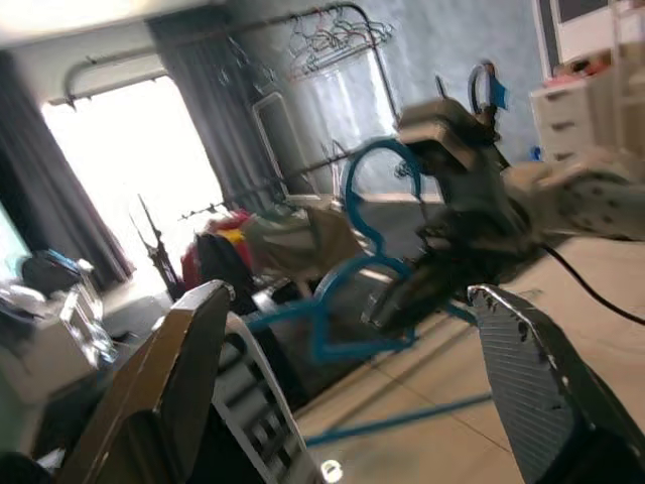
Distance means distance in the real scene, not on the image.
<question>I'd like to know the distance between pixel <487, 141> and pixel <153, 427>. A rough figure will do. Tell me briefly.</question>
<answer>Pixel <487, 141> and pixel <153, 427> sit about 24 cm from each other.</answer>
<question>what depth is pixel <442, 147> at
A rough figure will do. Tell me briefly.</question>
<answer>Pixel <442, 147> has a depth from the camera of 24 cm.</answer>
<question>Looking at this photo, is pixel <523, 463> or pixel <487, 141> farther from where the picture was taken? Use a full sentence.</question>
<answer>Between pixel <523, 463> and pixel <487, 141>, the greater distance from the camera belongs to pixel <487, 141>.</answer>
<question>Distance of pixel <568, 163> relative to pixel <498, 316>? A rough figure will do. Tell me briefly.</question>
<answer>The 3D distance between pixel <498, 316> and pixel <568, 163> comes to 25 cm.</answer>
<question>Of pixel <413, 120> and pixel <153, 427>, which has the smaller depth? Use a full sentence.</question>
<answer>When pixel <413, 120> and pixel <153, 427> are compared by distance to the camera, the closer is pixel <153, 427>.</answer>
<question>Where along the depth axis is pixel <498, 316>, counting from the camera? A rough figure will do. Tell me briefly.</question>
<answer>The image puts pixel <498, 316> at a depth of 9 cm.</answer>
